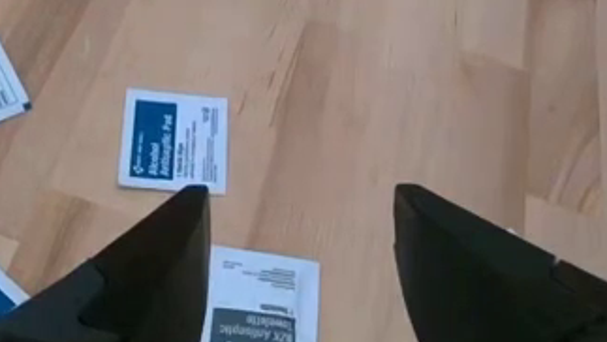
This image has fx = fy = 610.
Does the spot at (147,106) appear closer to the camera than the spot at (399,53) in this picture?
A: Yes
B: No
A: Yes
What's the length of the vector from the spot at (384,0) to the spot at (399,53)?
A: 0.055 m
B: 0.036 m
B: 0.036 m
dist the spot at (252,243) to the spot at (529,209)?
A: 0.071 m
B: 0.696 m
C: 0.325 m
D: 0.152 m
D: 0.152 m
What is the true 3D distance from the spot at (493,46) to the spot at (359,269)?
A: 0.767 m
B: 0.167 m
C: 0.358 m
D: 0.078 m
B: 0.167 m
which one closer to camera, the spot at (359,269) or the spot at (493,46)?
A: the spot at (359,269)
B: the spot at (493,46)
A: the spot at (359,269)
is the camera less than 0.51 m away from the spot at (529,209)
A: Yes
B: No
A: Yes
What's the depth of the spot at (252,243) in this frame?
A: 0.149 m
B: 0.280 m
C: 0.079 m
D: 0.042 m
B: 0.280 m
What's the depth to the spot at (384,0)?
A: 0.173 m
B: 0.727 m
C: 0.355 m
C: 0.355 m
